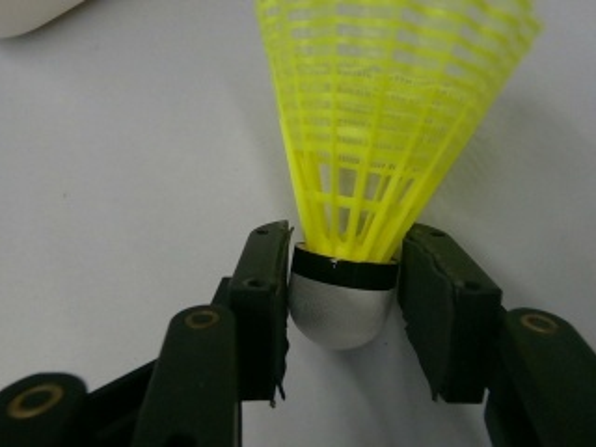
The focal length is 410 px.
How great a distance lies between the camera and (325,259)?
0.257 ft

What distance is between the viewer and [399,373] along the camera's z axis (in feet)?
0.361

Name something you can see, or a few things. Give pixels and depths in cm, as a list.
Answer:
- yellow shuttlecock (382, 140): 7.2 cm

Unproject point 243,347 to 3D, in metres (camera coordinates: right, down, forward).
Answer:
(-0.009, 0.021, 0.070)

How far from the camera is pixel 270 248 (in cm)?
8.4

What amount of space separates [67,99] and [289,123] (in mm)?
120

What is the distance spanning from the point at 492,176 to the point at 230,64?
95 mm

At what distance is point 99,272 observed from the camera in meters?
0.135

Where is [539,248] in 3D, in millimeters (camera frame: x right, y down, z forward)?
(67, 7, 110)

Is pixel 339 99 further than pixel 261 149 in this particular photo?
No

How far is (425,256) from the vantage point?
0.080 meters

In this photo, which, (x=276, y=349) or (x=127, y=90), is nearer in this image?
(x=276, y=349)

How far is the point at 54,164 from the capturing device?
0.489 ft

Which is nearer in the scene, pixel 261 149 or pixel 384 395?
pixel 384 395

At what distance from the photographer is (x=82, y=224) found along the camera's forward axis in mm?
141

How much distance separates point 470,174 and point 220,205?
3.06 inches

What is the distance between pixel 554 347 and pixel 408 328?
1.24 inches

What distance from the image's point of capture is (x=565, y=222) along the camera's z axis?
0.362ft
